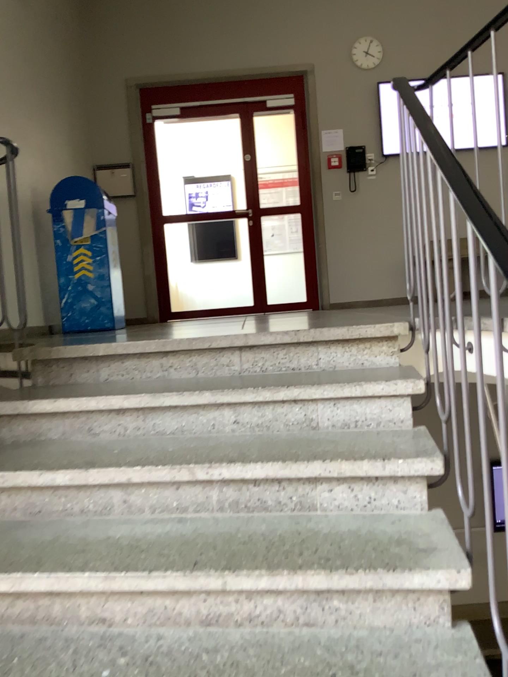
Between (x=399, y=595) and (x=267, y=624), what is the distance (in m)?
0.32

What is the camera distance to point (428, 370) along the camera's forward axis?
1667mm

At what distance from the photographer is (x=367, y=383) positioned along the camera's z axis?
1859mm

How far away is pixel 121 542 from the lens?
149cm

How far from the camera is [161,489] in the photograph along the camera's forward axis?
66.7 inches

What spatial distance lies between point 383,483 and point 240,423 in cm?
52

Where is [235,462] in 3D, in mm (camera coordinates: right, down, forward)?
(-52, 398, 1694)

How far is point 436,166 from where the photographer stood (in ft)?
4.53

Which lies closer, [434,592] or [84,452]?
[434,592]

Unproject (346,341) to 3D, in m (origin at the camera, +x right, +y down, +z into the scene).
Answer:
(0.36, 0.04, 2.18)

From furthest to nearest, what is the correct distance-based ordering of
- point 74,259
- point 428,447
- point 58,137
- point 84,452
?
point 58,137 > point 74,259 > point 84,452 > point 428,447

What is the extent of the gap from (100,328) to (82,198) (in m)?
0.93

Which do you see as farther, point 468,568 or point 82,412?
point 82,412

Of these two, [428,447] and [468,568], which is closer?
[468,568]

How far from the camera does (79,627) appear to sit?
1380 millimetres

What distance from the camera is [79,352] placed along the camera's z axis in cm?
249

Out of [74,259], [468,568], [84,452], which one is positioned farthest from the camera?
[74,259]

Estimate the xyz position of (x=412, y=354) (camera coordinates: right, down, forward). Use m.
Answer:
(0.59, 0.09, 2.08)

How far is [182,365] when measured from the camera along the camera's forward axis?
226cm

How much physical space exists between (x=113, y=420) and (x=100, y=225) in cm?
227

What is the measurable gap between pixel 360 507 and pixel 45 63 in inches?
163

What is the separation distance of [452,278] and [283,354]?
1010 mm

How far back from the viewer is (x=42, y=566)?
144 cm
